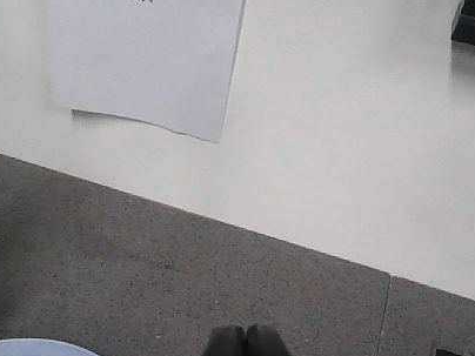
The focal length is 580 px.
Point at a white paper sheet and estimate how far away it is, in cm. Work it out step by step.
Location: (149, 41)
Opposite edges: (48, 51), (235, 51)
Size in pixels = 235 - 48 = 187 px
True size ≈ 21.6 cm
Depth = focal length · true size / size in pixels = 580 · 21.6 / 187 = 67.0 cm
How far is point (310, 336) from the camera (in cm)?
62.9
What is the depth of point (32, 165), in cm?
81.2
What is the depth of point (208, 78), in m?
0.654
